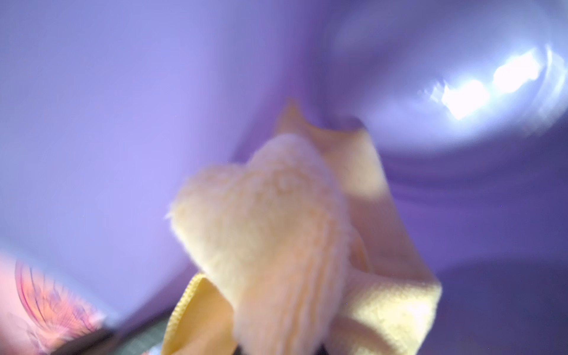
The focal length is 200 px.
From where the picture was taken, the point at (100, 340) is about 9.3 cm away.
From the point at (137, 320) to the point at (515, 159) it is 24.9 cm.
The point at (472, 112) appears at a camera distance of 14.1 cm.
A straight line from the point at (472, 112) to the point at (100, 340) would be 25.2 cm long.
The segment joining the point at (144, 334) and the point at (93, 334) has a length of 2.5 cm.
